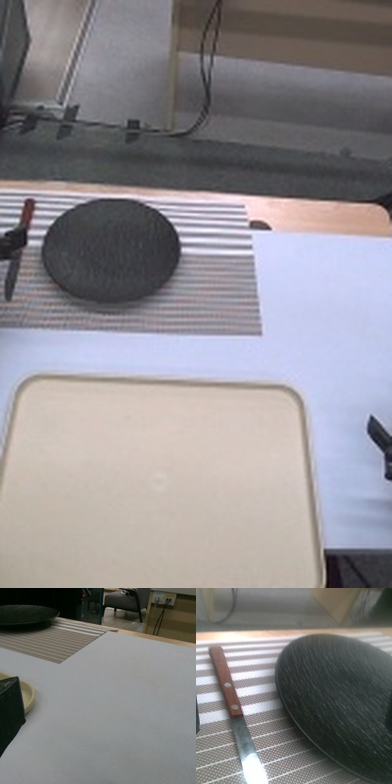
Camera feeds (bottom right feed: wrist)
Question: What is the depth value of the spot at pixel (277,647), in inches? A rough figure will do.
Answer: It's roughly 11in from the lens.

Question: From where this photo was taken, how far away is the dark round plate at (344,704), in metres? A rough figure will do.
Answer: The dark round plate at (344,704) sits about 0.24m away.

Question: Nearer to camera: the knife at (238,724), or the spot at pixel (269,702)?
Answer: It looks like the knife at (238,724) is nearer.

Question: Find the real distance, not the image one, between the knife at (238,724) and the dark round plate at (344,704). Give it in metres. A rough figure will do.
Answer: Estimated: 0.12m.

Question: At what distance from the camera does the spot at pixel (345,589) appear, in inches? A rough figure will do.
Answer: Roughly 69in from the viewpoint.

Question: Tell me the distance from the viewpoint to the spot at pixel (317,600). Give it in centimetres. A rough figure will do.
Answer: 185cm, roughly.

